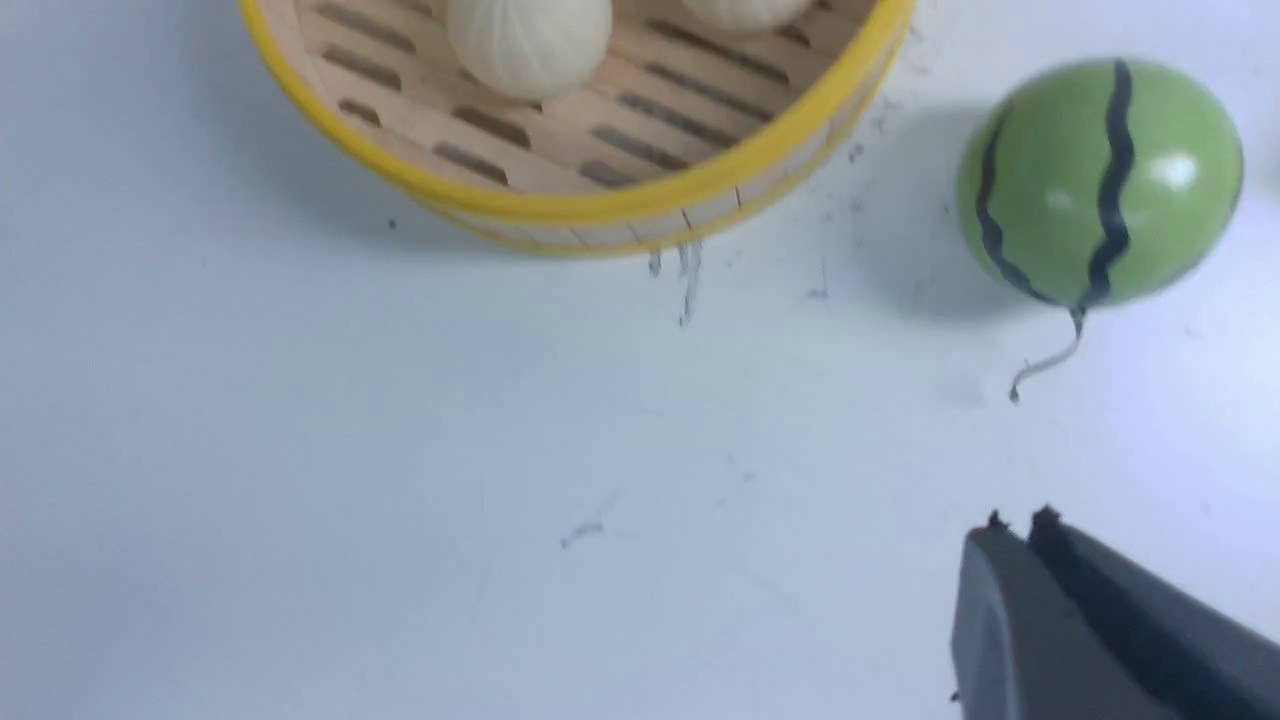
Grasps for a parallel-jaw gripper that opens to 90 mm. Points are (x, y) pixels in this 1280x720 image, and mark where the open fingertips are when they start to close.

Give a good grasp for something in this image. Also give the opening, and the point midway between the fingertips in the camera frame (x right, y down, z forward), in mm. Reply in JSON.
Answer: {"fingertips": [[983, 82], [1197, 304]], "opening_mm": 90, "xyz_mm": [127, -55, 270]}

